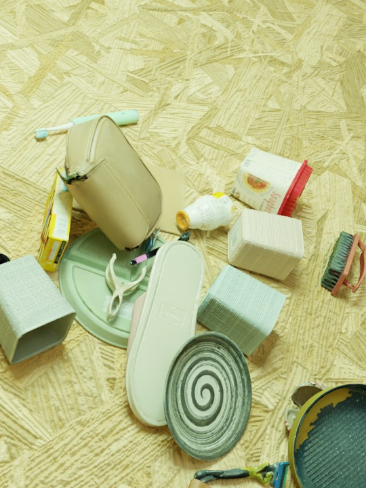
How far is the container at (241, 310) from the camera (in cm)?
100.0
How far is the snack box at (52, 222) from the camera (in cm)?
96.7
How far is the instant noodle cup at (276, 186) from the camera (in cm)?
119.7
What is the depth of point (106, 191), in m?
0.916
